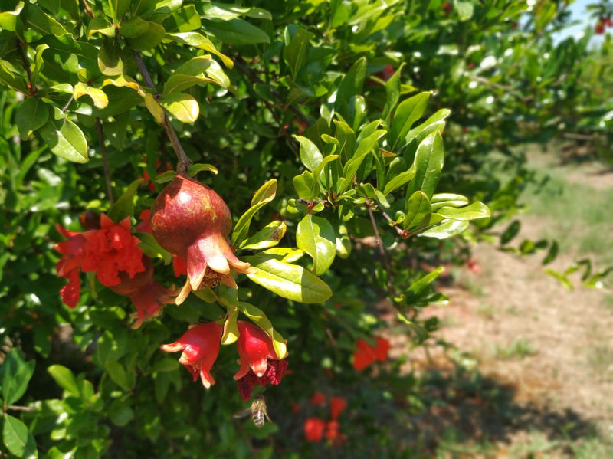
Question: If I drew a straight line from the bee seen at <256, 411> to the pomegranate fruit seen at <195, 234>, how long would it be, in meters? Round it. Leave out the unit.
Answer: 0.11

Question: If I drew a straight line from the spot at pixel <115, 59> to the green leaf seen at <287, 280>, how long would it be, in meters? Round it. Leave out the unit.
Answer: 0.16

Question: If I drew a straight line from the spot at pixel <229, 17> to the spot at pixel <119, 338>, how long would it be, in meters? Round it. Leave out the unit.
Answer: 0.26

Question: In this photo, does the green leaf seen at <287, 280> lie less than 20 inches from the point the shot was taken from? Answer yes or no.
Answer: Yes.

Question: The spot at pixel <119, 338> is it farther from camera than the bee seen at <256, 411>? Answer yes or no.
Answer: Yes.

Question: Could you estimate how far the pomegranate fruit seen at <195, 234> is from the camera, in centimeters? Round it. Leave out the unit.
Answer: 40

